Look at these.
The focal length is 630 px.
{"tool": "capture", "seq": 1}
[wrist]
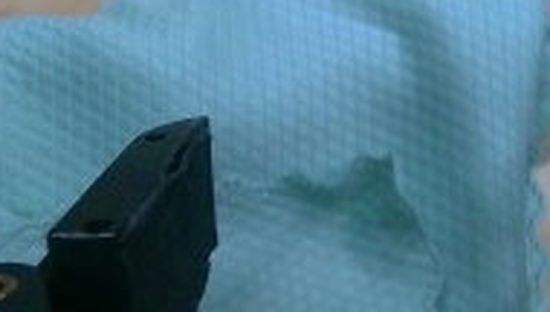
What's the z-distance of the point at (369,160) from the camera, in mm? 126
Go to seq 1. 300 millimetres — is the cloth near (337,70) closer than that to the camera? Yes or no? yes
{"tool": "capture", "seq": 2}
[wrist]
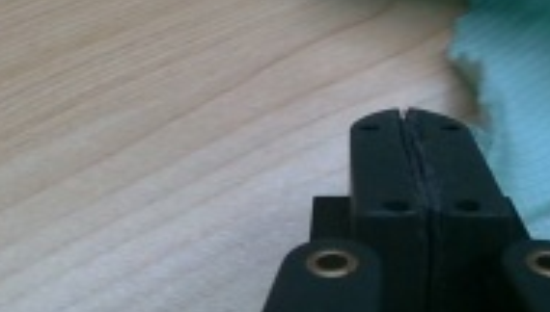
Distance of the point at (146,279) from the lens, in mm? 144
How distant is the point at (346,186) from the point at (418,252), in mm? 72
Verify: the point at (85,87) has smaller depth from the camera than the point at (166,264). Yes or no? no
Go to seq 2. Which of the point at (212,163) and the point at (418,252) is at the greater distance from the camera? point at (212,163)
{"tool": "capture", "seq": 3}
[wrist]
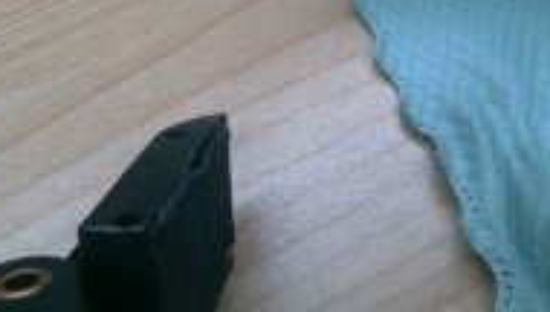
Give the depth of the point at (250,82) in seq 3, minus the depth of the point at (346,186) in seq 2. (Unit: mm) -27
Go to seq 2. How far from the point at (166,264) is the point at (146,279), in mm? 5
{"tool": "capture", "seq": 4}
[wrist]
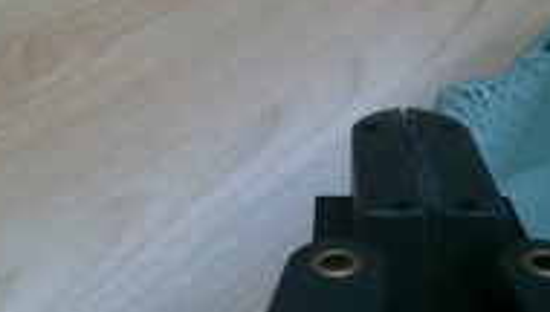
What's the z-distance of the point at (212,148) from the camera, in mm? 185
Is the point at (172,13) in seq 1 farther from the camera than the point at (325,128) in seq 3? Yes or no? yes
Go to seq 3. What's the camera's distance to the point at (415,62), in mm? 123
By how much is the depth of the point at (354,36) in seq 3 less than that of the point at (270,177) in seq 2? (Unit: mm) 26
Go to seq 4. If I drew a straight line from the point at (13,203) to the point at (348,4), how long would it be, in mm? 122
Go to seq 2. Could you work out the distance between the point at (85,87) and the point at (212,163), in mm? 43
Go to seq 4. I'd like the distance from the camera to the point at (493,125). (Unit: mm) 127
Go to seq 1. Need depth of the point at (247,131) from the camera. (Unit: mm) 123
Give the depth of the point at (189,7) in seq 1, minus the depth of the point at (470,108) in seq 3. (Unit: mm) 30
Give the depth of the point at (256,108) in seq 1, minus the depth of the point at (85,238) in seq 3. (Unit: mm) 56
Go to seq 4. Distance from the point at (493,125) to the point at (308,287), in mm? 74
